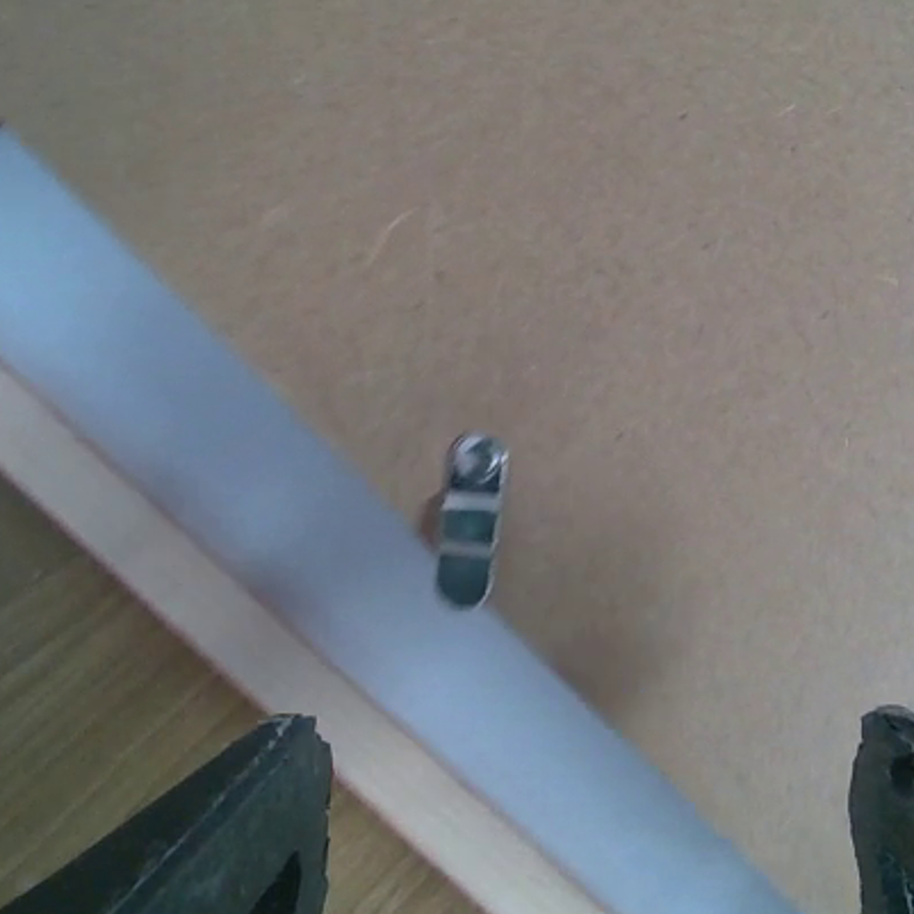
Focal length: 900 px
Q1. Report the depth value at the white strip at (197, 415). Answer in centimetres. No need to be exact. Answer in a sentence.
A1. In this image, the depth of the white strip at (197, 415) is roughly 20 cm.

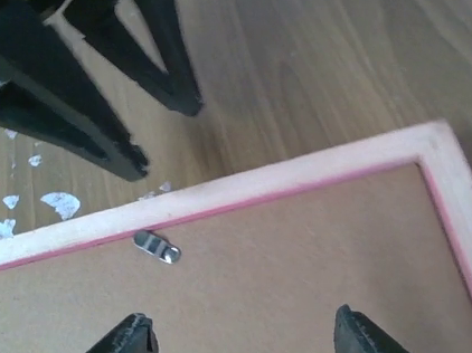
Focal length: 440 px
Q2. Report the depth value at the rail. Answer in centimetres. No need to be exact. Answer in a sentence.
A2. In this image, the depth of the rail is roughly 19 cm.

